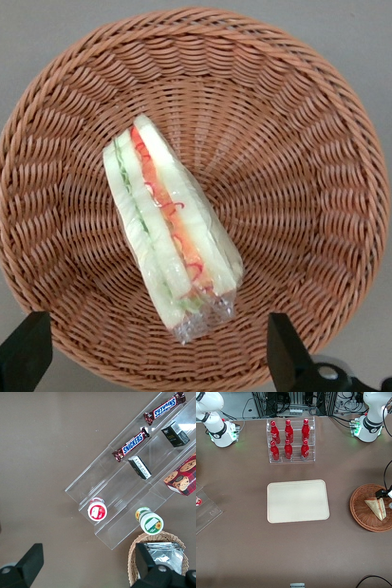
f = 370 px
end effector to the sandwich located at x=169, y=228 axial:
6 centimetres.
